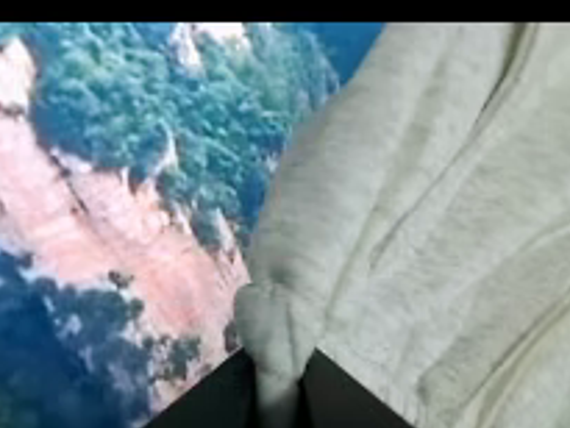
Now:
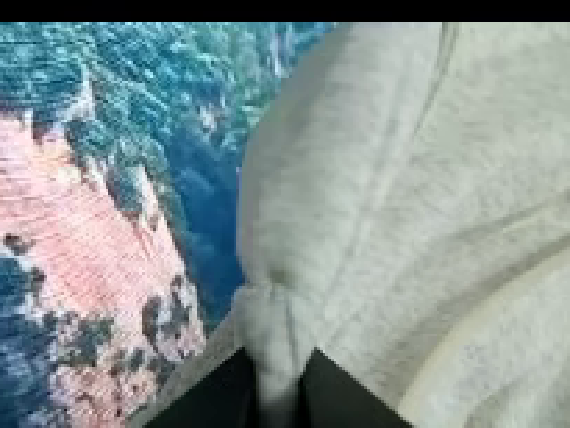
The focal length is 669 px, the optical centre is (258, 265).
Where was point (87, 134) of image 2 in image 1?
[173, 185]
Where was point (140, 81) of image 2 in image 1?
[215, 138]
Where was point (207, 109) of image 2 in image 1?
[271, 157]
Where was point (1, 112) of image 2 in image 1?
[102, 170]
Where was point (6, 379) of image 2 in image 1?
[113, 392]
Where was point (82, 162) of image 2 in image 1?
[169, 208]
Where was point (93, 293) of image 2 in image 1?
[182, 318]
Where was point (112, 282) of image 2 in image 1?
[198, 308]
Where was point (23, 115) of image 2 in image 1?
[120, 172]
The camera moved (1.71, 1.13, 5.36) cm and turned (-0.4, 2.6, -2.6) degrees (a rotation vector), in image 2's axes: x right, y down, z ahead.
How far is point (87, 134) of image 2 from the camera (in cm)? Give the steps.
In image 1: (173, 185)
Lens distortion: small
Corrected for the turn = (173, 185) rotated by (0.4, -2.6, 2.6) degrees = (146, 175)
Parallax in x = 146 - 87 = 59 px
Pixels from centre = 146 - 258 = -112 px
Depth = (focal length * move right - pixels from centre * move ahead) / parallax = (669 * 1.71 - (-112) * 5.36) / 59 = (1143.99 - (-600.32)) / 59 = 1744.31 / 59 = 29.6 cm
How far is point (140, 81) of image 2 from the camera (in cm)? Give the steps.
In image 1: (215, 138)
Lens distortion: small
Corrected for the turn = (215, 138) rotated by (0.4, -2.6, 2.6) degrees = (190, 130)
Parallax in x = 190 - 140 = 50 px
Pixels from centre = 190 - 258 = -68 px
Depth = (focal length * move right - pixels from centre * move ahead) / parallax = (669 * 1.71 - (-68) * 5.36) / 50 = (1143.99 - (-364.48)) / 50 = 1508.47 / 50 = 30.2 cm
